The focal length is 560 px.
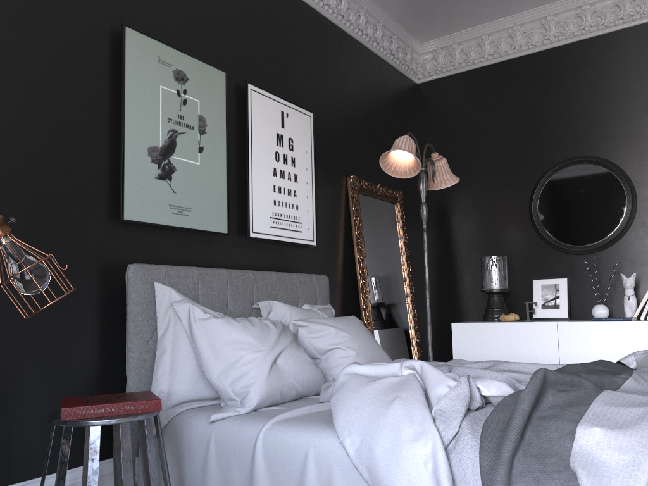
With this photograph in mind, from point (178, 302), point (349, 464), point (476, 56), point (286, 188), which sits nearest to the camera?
point (349, 464)

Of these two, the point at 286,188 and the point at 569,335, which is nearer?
the point at 286,188

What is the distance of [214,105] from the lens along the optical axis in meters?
3.53

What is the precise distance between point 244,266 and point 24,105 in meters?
1.62

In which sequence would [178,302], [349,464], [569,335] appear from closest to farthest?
[349,464]
[178,302]
[569,335]

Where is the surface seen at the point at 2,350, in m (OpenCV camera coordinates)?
(-1.38, 0.42, 2.42)

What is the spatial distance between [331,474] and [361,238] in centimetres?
293

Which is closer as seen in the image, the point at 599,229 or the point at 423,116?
the point at 599,229

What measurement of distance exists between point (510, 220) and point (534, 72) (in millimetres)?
1482

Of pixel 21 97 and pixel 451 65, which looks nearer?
pixel 21 97

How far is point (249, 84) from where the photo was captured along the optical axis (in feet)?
12.5

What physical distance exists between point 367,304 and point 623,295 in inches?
91.0

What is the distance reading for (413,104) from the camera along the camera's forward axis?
6.16 m

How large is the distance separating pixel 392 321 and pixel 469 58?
293 cm

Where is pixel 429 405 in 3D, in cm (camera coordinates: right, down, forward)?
(40, 57, 213)

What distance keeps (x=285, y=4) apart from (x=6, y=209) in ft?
9.07

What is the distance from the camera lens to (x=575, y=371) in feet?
8.50

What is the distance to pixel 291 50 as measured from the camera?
434 centimetres

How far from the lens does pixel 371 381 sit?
7.57ft

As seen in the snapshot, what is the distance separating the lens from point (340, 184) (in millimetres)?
4789

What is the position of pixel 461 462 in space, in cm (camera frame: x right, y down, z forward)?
(43, 66, 177)

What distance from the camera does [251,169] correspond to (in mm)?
3775

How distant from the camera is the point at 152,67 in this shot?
314 centimetres
